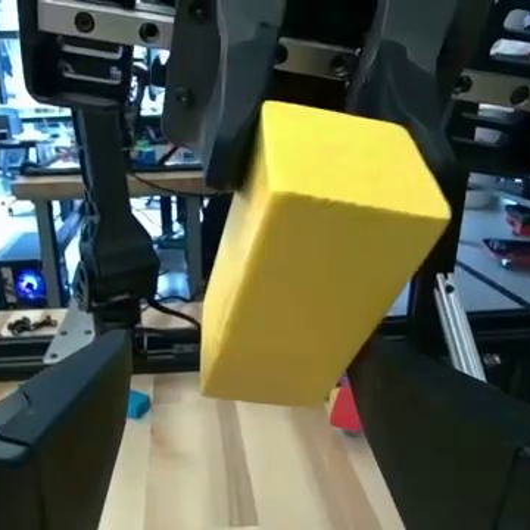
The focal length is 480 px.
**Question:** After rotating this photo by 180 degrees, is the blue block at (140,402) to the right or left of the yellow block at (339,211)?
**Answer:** right

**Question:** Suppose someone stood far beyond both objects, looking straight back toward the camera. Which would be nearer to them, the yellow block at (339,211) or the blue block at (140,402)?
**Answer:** the blue block

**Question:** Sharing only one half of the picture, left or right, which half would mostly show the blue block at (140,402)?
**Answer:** left

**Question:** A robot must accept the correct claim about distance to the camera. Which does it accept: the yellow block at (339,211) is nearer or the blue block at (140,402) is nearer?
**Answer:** the yellow block is nearer

